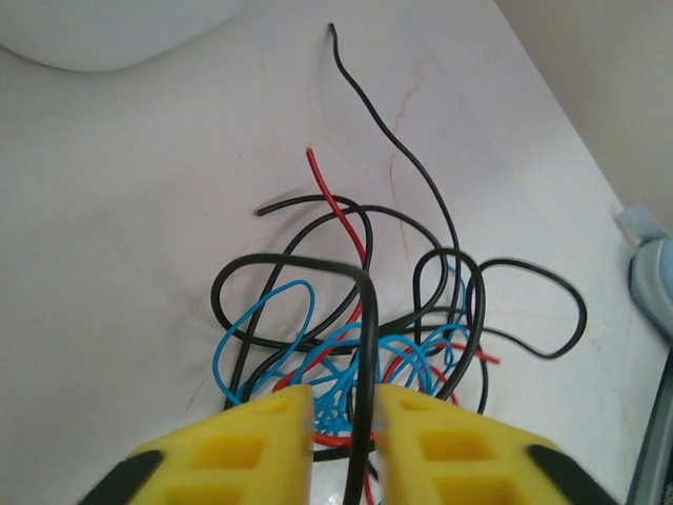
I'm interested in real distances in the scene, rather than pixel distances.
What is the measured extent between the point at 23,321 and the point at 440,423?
5.38 inches

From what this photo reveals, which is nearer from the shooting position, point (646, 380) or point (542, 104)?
point (646, 380)

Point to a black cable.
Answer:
[367,337]

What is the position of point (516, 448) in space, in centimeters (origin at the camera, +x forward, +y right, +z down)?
(6.3, 2.7, 3.0)

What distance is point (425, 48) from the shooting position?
1.068ft

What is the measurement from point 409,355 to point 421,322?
0.85 inches

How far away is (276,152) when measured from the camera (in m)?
0.213

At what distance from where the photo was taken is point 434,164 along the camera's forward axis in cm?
28.2

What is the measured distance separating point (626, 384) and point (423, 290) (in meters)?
0.212

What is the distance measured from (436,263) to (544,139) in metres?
0.223

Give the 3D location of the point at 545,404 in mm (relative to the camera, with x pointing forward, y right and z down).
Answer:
(261, 132, 97)

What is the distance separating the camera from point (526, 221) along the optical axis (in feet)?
1.056

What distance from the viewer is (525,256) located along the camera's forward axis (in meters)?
0.305

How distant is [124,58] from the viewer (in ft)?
0.557

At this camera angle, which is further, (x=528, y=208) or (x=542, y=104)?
(x=542, y=104)

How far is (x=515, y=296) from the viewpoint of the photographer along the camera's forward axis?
282mm

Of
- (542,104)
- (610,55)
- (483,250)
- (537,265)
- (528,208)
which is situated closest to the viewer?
(483,250)

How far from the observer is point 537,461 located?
59mm
